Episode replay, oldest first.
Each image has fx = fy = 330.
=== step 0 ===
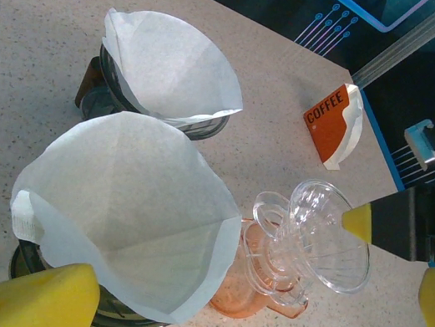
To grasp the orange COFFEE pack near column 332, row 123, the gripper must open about 104 mm.
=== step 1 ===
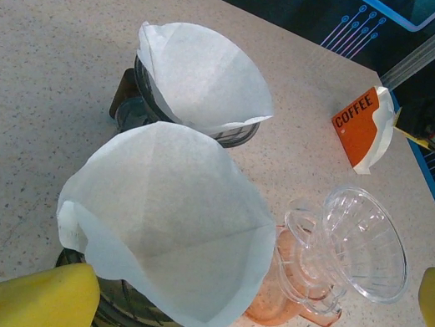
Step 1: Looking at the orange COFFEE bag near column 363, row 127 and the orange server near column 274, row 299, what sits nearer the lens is the orange server.
